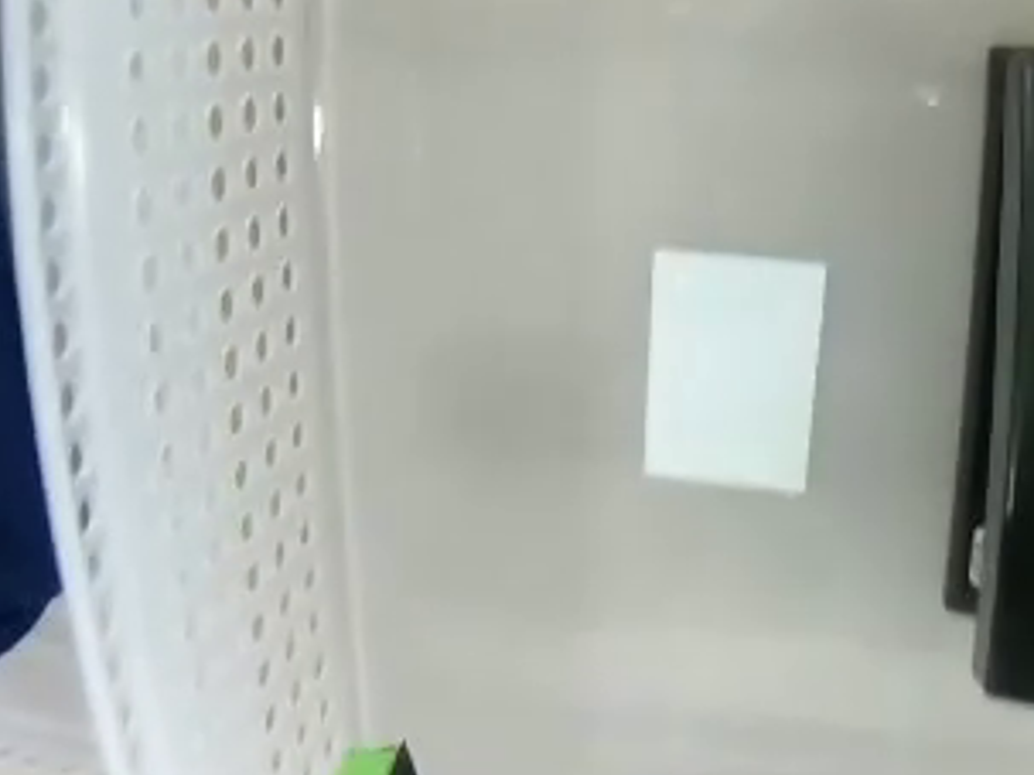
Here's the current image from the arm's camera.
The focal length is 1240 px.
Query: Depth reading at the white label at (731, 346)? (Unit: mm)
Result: Around 258 mm.
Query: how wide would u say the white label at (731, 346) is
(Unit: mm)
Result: 34 mm
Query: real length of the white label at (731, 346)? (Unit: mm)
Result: Approximately 50 mm.
